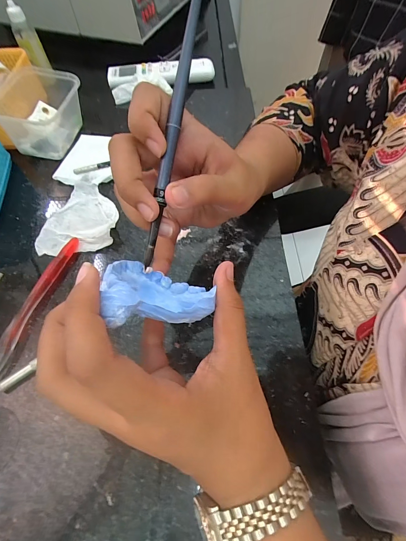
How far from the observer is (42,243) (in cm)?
30.1

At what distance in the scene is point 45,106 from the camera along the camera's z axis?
15.08 inches

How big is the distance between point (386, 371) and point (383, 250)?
0.272ft

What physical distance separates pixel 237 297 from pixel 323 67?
0.93 m

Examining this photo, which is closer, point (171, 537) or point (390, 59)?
point (171, 537)

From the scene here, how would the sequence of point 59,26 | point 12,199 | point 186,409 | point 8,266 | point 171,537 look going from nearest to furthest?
point 186,409
point 171,537
point 8,266
point 12,199
point 59,26

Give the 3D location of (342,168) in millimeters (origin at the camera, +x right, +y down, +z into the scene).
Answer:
(149, -108, 300)

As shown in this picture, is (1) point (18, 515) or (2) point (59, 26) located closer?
(1) point (18, 515)

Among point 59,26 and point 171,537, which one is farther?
point 59,26

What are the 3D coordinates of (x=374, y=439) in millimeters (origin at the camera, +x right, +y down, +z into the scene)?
(109, 107, 179)

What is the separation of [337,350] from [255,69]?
1.20 meters

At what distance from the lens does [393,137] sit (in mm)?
188

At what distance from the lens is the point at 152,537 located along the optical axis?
0.593ft

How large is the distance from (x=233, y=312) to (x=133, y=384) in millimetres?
66

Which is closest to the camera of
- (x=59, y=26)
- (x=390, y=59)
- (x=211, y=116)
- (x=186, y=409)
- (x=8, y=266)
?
(x=186, y=409)

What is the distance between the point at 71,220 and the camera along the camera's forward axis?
31.7 centimetres

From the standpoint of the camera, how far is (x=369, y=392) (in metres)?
0.18

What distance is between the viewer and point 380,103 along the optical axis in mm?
216

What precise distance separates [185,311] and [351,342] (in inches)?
5.20

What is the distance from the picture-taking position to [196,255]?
0.29 meters

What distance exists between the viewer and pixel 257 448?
14.0cm

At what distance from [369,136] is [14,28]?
0.54 meters

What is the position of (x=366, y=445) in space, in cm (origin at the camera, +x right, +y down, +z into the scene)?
(10.7, 11.5, 18.5)
